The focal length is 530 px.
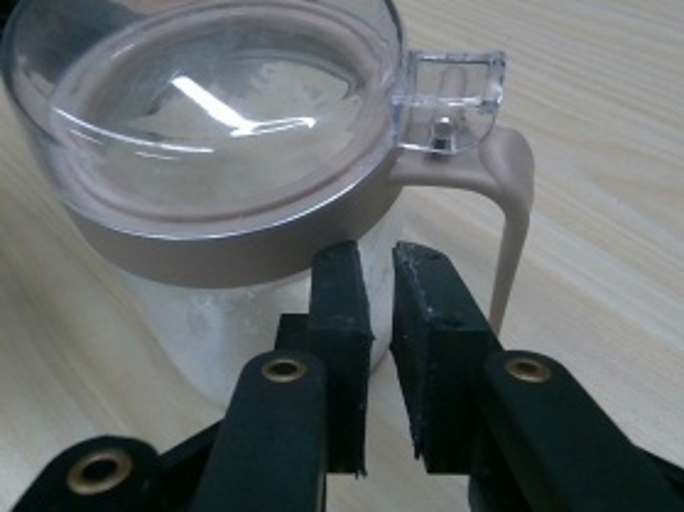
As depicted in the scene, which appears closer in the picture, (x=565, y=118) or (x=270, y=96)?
(x=270, y=96)

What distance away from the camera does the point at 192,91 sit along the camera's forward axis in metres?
0.096

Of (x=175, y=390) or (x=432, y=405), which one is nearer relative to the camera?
(x=432, y=405)

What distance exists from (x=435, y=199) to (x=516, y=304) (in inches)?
2.13

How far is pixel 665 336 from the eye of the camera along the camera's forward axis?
0.175 m

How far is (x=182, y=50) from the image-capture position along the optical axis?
101 millimetres

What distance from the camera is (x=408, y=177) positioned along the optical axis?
0.354ft

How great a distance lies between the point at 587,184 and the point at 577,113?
4.4 centimetres

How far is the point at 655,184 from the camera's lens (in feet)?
0.704

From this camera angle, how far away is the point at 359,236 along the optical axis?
102 millimetres

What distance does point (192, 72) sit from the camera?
0.098m

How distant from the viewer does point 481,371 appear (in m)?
0.072

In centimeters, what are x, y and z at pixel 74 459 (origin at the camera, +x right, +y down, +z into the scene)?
(-2.9, 2.2, 5.7)

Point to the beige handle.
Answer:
[508,221]

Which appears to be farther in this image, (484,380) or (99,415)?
(99,415)

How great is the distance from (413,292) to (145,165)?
5.0 centimetres

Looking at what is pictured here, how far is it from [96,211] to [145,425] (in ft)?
0.321

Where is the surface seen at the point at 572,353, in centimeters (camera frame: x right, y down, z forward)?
(7.4, 3.2, 17.3)
